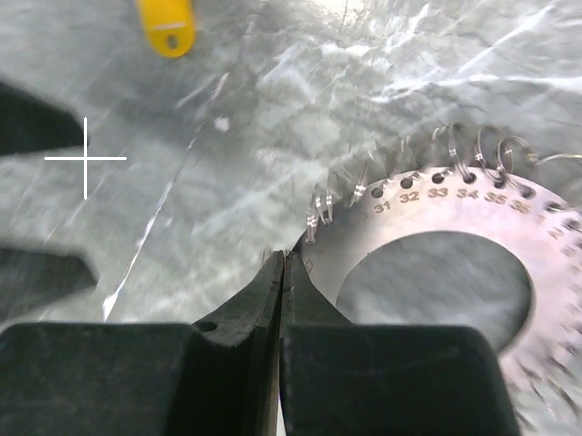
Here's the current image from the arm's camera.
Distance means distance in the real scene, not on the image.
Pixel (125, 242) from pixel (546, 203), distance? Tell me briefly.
Pixel (125, 242) and pixel (546, 203) are 0.205 m apart.
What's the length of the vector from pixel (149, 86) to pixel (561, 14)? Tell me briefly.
Pixel (149, 86) and pixel (561, 14) sit about 0.163 m from each other.
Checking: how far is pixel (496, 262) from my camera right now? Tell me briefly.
In camera coordinates, pixel (496, 262) has a depth of 0.158 m.
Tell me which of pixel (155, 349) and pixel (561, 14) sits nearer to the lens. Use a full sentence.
In the comparison between pixel (155, 349) and pixel (561, 14), the closer to the camera is pixel (155, 349).
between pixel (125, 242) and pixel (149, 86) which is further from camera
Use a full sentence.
Comparing pixel (125, 242) with pixel (149, 86), the object at greater depth is pixel (125, 242).
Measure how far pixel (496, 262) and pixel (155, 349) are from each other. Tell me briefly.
The distance separating pixel (496, 262) and pixel (155, 349) is roughly 0.162 m.
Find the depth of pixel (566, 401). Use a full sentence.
The estimated depth of pixel (566, 401) from the camera is 0.174 m.
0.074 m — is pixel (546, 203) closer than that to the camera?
No
